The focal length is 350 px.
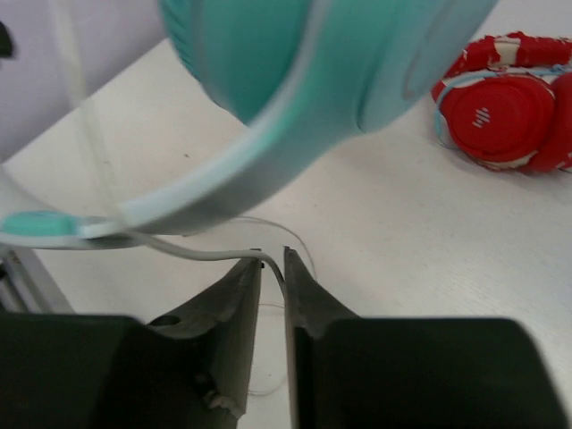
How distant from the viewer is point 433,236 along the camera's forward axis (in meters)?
0.320

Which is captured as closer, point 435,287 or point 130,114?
point 435,287

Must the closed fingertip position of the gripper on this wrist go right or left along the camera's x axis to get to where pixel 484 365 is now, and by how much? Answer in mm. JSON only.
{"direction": "right", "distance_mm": 24}

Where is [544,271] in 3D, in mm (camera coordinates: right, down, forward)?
(213, 42, 285)

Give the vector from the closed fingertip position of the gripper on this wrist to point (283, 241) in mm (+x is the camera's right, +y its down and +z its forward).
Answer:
(4, 5, 201)

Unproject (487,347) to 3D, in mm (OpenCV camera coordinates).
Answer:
(18, 11, 31)

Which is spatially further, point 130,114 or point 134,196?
point 130,114

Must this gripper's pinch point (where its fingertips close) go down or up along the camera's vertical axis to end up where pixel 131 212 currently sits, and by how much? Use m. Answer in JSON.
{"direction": "up", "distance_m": 0.018}

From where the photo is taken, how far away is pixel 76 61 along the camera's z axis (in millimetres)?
545

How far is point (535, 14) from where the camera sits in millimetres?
437

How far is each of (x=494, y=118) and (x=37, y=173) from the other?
0.563 metres

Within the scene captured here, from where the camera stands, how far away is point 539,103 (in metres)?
0.284

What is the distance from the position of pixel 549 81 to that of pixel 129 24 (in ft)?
1.957

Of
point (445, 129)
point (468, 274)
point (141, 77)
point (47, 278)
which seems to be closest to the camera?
point (468, 274)

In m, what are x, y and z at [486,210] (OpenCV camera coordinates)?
(0.186, -0.009, 0.322)

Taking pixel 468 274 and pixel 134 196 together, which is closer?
pixel 468 274

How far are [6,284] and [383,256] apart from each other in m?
0.430

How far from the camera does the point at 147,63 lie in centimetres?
57.4

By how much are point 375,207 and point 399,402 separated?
0.330m

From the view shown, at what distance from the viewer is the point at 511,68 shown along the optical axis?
39.9 cm

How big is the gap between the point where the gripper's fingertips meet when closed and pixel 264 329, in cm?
18.0

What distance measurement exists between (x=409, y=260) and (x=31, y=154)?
21.51 inches

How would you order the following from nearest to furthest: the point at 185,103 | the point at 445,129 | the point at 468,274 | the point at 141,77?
the point at 468,274
the point at 445,129
the point at 185,103
the point at 141,77

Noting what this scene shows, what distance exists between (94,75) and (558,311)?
0.686 metres

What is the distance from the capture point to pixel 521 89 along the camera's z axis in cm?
29.3

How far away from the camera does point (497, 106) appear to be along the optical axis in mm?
298

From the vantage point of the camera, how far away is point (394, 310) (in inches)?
11.61
